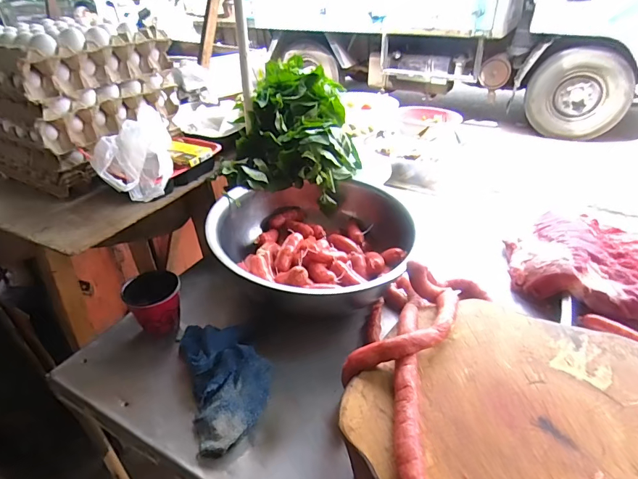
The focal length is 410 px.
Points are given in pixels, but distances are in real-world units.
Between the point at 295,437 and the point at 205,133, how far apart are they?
65.2 centimetres

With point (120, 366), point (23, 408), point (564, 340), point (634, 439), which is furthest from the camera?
point (23, 408)

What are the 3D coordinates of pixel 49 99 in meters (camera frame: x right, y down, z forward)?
(-0.442, -0.229, 0.664)

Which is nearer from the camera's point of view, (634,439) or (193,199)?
(634,439)

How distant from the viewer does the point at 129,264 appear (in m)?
1.326

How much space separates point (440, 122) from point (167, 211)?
100.8 centimetres

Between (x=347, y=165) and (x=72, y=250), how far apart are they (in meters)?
0.528

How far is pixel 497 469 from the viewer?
40.7 cm

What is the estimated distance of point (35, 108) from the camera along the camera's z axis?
2.149ft

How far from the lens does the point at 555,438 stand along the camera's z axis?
0.434m

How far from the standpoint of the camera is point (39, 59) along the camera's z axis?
0.632 meters

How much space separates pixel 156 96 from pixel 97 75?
126 mm

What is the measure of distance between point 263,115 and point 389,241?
376 millimetres

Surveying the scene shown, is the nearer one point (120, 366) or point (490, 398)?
point (490, 398)

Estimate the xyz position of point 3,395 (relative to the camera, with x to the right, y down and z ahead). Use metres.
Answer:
(-0.799, 0.394, 1.024)

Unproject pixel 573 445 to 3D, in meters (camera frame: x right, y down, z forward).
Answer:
(0.267, 0.215, 0.430)

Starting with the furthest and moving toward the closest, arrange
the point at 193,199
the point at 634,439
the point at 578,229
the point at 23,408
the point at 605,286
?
the point at 23,408 → the point at 193,199 → the point at 578,229 → the point at 605,286 → the point at 634,439

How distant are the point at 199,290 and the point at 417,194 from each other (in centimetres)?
65.5

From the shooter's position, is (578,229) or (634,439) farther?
(578,229)

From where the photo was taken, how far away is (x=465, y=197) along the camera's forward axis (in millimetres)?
1048

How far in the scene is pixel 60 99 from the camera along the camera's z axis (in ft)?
2.219

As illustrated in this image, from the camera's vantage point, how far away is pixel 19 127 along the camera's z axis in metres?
0.705

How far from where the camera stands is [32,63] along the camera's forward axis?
63.0 centimetres
